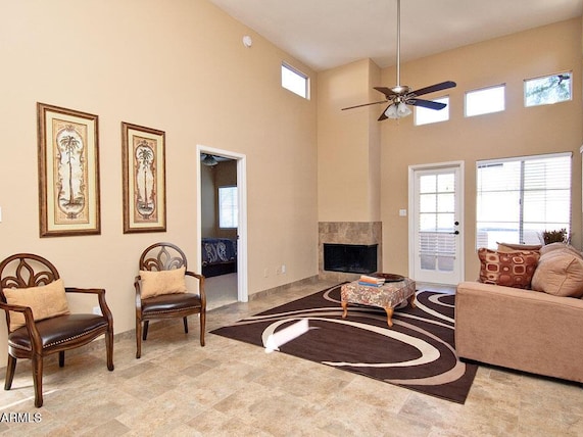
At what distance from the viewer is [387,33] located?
210 inches

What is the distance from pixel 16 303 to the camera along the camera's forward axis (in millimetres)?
2539

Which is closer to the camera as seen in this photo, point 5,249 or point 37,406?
point 37,406

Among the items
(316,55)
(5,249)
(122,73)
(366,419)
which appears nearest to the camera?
(366,419)

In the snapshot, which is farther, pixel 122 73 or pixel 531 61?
pixel 531 61

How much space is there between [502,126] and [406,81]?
1902mm

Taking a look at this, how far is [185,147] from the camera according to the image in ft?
13.9

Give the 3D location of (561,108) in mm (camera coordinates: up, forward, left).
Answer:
(1645, 5025, -4041)

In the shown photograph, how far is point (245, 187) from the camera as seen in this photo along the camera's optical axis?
16.7 feet

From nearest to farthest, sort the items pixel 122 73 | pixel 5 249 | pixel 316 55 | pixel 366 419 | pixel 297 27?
pixel 366 419
pixel 5 249
pixel 122 73
pixel 297 27
pixel 316 55

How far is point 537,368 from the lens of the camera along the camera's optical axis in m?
2.52

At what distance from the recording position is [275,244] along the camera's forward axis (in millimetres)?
5709

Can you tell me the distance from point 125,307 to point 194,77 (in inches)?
114

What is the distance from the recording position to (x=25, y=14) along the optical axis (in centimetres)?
286

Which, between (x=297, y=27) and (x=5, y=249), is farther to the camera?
(x=297, y=27)

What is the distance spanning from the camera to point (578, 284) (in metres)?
2.51

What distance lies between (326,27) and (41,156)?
422 centimetres

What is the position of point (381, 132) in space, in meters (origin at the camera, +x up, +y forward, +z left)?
(1.71, 6.66, -1.78)

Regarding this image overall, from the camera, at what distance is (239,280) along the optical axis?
203 inches

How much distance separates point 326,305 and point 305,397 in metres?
2.45

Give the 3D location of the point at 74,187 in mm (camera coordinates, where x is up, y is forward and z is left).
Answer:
(292, 3180, 2041)

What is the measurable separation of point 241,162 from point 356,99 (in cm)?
269

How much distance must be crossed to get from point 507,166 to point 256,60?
4386 mm
